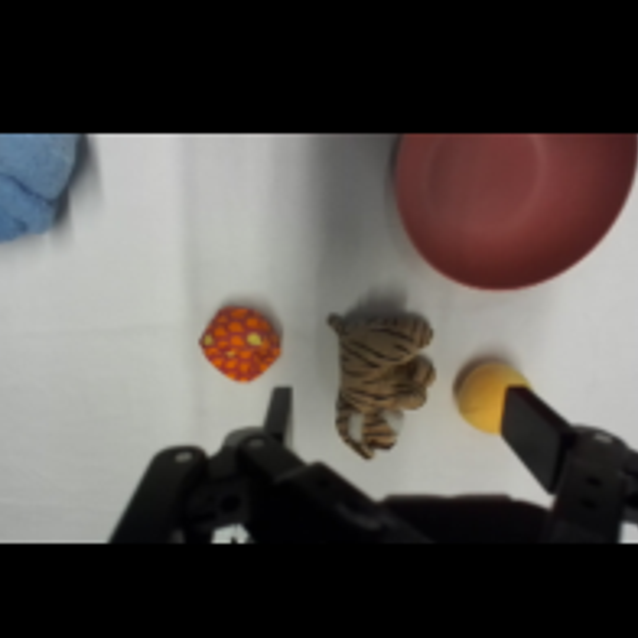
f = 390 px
Q1. Camera distance of the point at (14, 262) in cm?
A1. 38.9

Q2. Which is the closer of the two, the point at (288, 157) or the white table @ (128, 431)?
A2. point at (288, 157)

Q3. The point at (600, 444) or the point at (421, 330), which one's closer?
A3. point at (600, 444)

Q4. need distance the point at (288, 157) to the white table @ (128, 431)
[cm]
A4. 33.0

Q5. I'd like the distance from the camera to the point at (613, 356). [cm]
A5. 38.5

Q6. Can you tell how far the point at (388, 431) is from the camera in cm?
A6. 35.7

